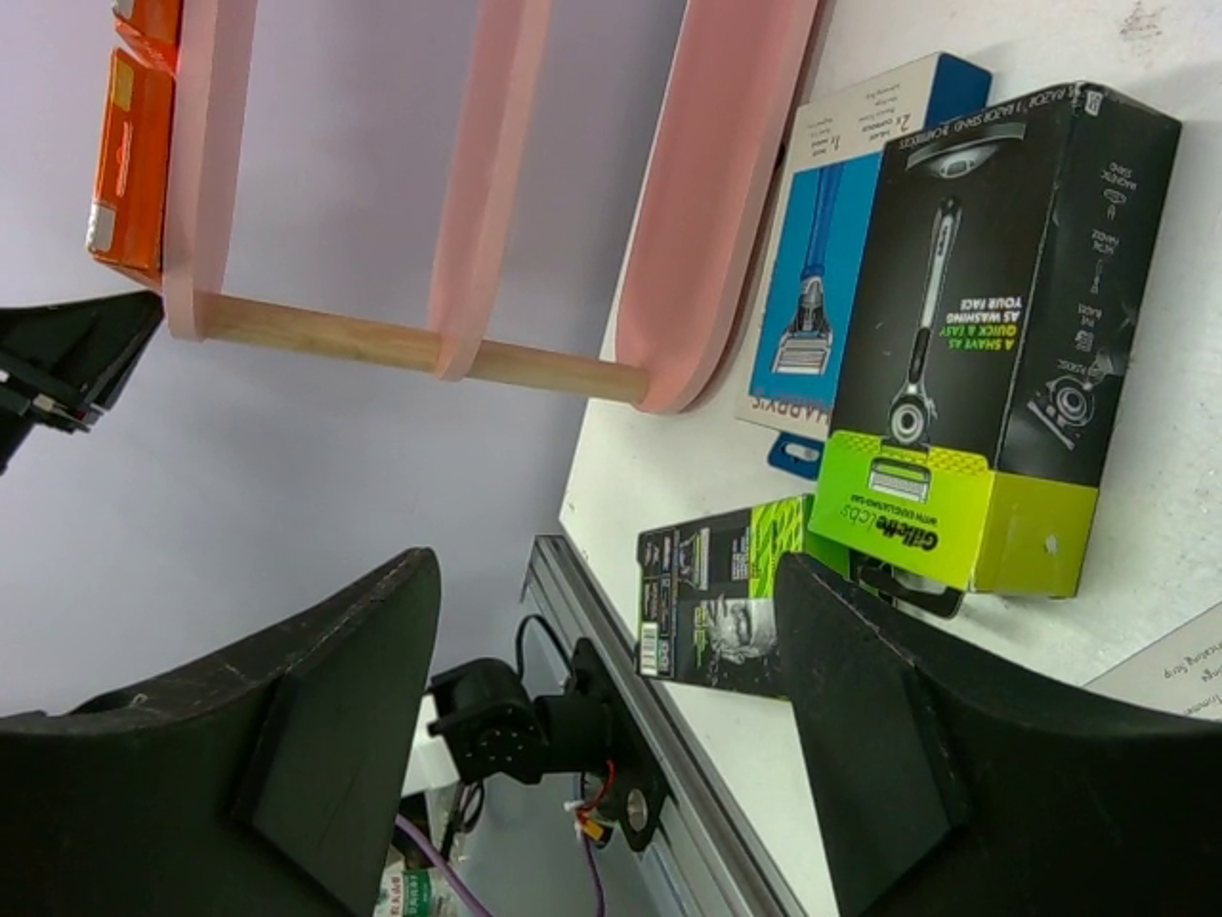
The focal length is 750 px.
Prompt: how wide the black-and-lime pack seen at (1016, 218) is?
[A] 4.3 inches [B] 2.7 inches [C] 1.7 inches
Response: [A]

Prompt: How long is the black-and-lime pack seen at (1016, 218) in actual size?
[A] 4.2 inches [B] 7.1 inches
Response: [B]

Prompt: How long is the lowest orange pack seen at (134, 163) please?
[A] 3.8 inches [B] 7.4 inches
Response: [A]

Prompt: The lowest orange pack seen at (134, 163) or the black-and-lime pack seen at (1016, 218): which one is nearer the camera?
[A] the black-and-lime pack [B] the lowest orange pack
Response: [A]

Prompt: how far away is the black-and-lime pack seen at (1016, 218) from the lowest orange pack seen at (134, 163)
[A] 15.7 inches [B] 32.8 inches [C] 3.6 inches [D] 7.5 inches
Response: [A]

